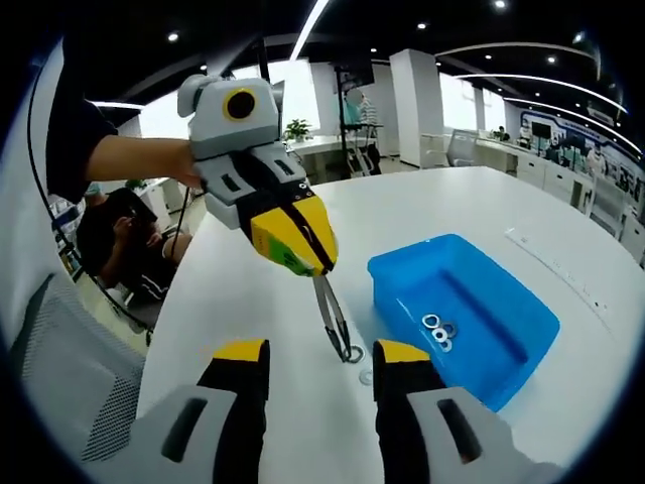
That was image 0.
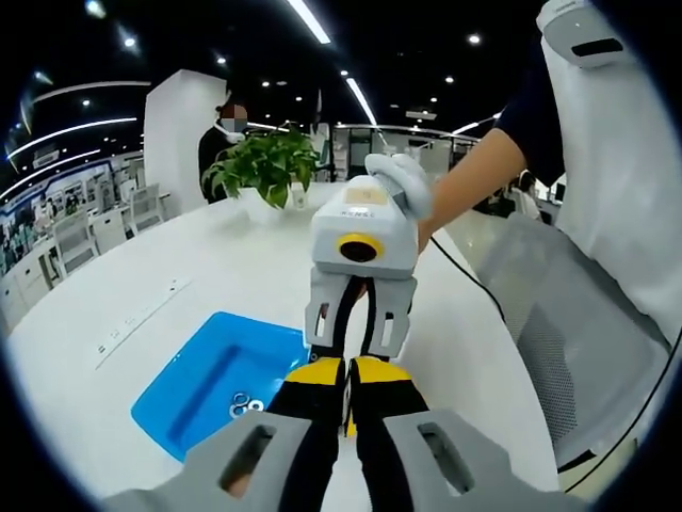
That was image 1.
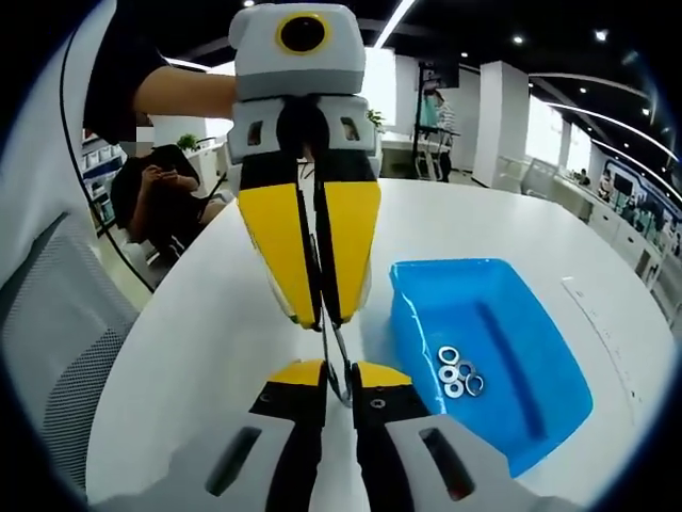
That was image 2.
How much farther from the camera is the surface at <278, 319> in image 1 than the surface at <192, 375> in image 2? 16.4 centimeters
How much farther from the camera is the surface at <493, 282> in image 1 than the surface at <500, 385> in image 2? 25.1 centimeters
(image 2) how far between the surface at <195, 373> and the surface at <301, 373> 11.7 centimeters
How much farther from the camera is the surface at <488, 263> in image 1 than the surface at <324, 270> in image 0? 29.5 centimeters
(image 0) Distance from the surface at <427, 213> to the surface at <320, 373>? 34.7 centimeters
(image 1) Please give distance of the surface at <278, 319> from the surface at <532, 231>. 46.9 centimeters
